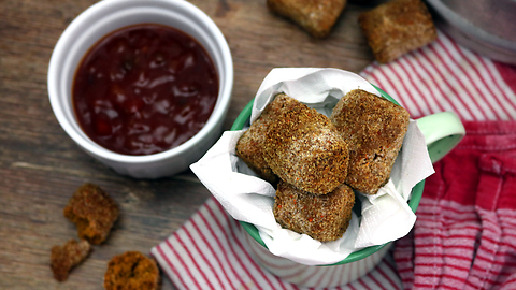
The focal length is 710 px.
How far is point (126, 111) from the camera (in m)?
0.360
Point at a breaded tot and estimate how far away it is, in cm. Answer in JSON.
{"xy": [370, 138], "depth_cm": 30.3}
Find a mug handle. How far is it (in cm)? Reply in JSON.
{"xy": [441, 133], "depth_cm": 31.7}
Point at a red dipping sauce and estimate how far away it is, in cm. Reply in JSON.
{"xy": [144, 89], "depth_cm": 36.4}
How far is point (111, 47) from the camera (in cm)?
37.1
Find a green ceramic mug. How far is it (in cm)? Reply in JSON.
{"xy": [438, 147], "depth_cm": 34.4}
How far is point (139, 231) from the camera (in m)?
0.390
